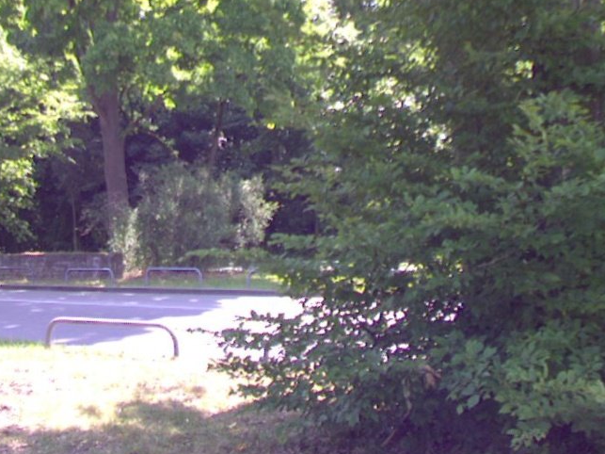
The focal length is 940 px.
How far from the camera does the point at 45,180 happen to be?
152 ft

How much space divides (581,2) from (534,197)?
37.4 inches

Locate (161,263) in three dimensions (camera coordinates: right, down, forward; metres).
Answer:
(-3.98, 0.98, 25.97)

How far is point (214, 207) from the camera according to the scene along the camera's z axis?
27.5 meters

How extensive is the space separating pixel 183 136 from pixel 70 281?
64.0 ft

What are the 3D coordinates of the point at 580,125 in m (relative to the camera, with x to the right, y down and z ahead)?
(1.23, -0.44, 4.49)

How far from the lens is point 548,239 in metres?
4.10

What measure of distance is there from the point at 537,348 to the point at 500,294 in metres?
0.78

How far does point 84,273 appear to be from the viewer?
76.3 feet

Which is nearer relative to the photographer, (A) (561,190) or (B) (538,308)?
(A) (561,190)

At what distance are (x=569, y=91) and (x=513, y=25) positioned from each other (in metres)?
0.77

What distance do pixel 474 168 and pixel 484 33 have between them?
690 millimetres

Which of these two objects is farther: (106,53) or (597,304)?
(106,53)

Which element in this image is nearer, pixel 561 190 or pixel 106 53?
pixel 561 190

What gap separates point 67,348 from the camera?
424 inches

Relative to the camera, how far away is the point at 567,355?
3.90m

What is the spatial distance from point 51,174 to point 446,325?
43.8m

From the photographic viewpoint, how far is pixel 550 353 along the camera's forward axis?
386 centimetres

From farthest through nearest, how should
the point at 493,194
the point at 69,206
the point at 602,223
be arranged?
the point at 69,206 → the point at 493,194 → the point at 602,223

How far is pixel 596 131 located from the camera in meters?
4.21

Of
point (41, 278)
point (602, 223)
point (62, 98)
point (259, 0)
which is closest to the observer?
point (602, 223)

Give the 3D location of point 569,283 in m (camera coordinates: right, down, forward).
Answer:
(1.11, 0.23, 4.22)

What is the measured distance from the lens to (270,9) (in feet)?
17.6
